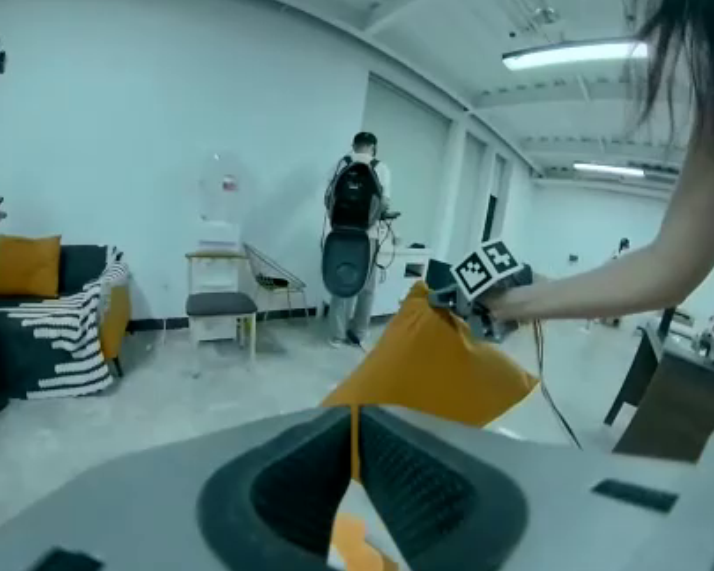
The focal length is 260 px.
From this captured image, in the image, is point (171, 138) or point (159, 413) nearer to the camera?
point (159, 413)

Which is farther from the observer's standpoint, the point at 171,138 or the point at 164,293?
the point at 164,293

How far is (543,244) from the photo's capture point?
4581 millimetres

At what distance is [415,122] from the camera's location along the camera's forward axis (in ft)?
9.028

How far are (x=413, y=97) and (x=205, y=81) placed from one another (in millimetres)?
2216

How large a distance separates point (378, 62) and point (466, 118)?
157.5cm

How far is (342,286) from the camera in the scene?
1.721 metres

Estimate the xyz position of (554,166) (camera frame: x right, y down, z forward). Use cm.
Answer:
(388.3, -230.1, 423.1)

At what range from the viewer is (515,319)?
385mm

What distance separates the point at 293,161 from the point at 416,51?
1796 millimetres

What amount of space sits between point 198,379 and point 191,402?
0.199 m

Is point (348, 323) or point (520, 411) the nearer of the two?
point (520, 411)

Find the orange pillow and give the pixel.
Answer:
(432, 358)

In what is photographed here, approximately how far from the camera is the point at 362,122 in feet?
7.356

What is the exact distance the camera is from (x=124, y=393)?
1.052 m

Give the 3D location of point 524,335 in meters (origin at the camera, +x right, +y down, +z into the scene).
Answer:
(1.949, 0.596, 2.785)

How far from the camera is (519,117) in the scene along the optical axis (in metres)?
2.972

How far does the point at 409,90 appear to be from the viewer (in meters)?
2.466
